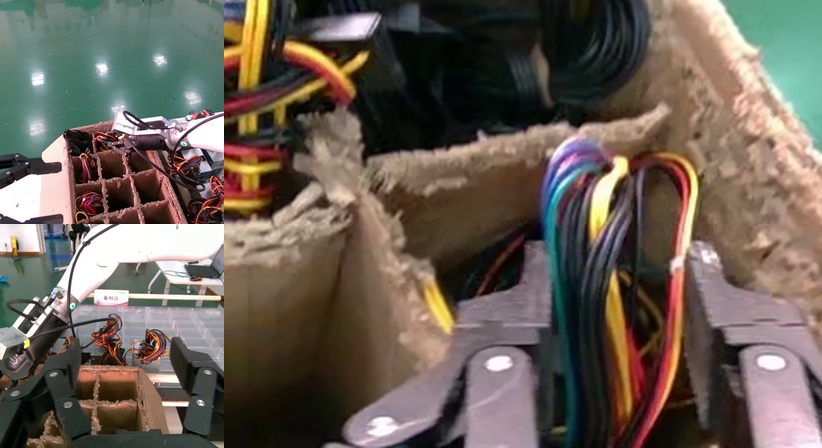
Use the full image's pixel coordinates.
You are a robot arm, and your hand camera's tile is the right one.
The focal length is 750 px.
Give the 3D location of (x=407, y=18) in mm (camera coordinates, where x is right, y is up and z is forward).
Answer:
(-29, 53, 199)

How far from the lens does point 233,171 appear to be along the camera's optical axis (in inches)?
6.63

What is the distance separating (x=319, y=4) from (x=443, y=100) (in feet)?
0.161

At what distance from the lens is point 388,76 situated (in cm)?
17.7

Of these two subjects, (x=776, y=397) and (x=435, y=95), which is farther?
(x=435, y=95)

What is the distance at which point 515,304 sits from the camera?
12.7 centimetres

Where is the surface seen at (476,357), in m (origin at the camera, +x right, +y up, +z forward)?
(-0.007, -0.019, 0.109)

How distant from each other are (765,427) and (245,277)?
11.8 cm

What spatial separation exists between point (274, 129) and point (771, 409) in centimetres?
12.0

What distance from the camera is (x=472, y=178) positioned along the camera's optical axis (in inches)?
7.48

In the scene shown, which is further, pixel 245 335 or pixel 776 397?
pixel 245 335

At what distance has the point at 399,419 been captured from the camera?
9.7 centimetres

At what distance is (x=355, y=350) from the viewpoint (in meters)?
0.199

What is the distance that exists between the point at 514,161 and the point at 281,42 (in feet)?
0.201

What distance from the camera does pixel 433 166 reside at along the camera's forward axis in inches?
7.21

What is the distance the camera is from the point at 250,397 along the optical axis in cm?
23.2

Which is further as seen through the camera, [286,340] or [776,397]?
[286,340]
